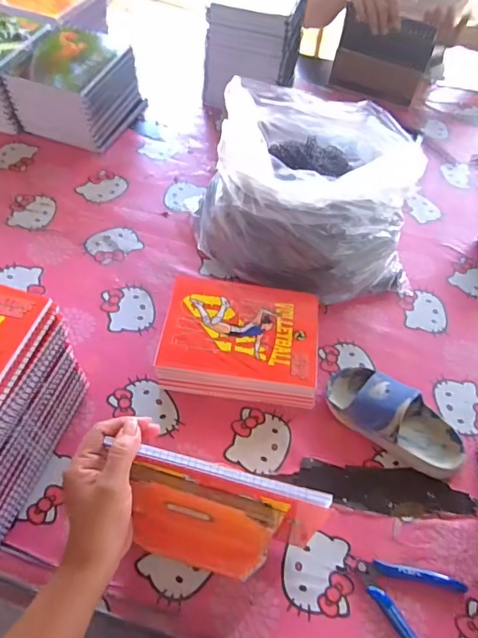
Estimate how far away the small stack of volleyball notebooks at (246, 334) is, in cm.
63.1
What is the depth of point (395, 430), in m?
0.545
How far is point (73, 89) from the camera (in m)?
0.834
